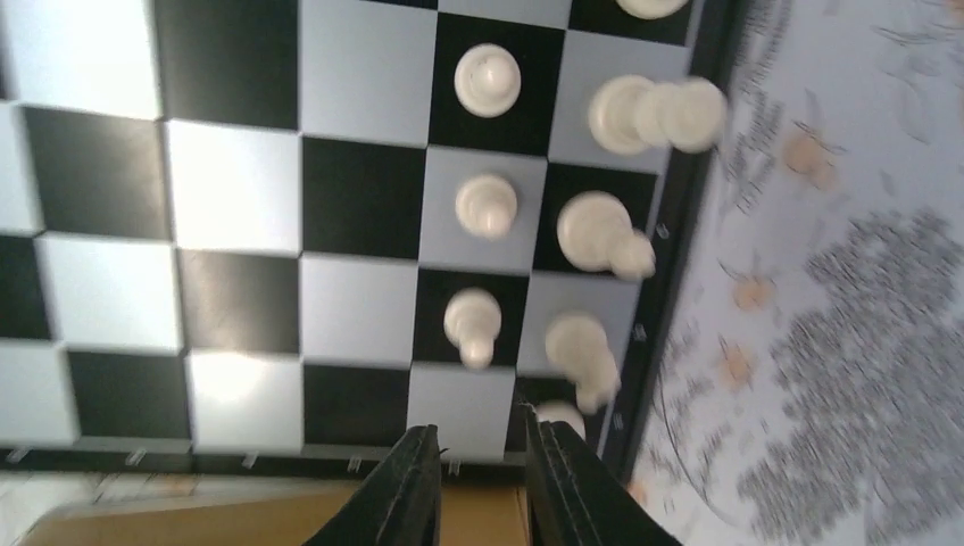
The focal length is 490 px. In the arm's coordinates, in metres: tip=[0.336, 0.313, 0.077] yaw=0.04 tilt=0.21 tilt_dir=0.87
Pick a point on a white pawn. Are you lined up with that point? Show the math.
White pawn: at (473, 315)
Where the gripper would land: (474, 355)
Offset right in the picture ~ -0.001 m
Offset up in the picture ~ 0.011 m
Picture right, in the arm's axes = (cos(yaw), sin(yaw)) = (cos(0.04), sin(0.04)) = (0.999, 0.040)
Picture up, in the arm's axes = (-sin(yaw), cos(yaw)) = (-0.040, 0.999)
Move = offset right * picture right + offset up * picture up = -0.001 * (0.999, 0.040) + 0.011 * (-0.040, 0.999) = (-0.001, 0.011) m
New position = tip + move = (0.336, 0.313) + (-0.001, 0.011) = (0.335, 0.324) m
Length of the move = sqrt((-0.001)**2 + 0.011**2) = 0.011 m
Lined up (within 0.02 m)? 0.011 < 0.02, so yes
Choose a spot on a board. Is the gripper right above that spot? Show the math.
Board: at (246, 142)
Where the gripper would land: (474, 355)
Offset right in the picture ~ -0.056 m
Offset up in the picture ~ 0.058 m
Picture right, in the arm's axes = (cos(yaw), sin(yaw)) = (cos(0.04), sin(0.04)) = (0.999, 0.040)
Picture up, in the arm's axes = (-sin(yaw), cos(yaw)) = (-0.040, 0.999)
Move = offset right * picture right + offset up * picture up = -0.056 * (0.999, 0.040) + 0.058 * (-0.040, 0.999) = (-0.058, 0.056) m
New position = tip + move = (0.336, 0.313) + (-0.058, 0.056) = (0.278, 0.369) m
Length of the move = sqrt((-0.058)**2 + 0.056**2) = 0.081 m
Lined up (within 0.02 m)? 0.081 >= 0.02, so no
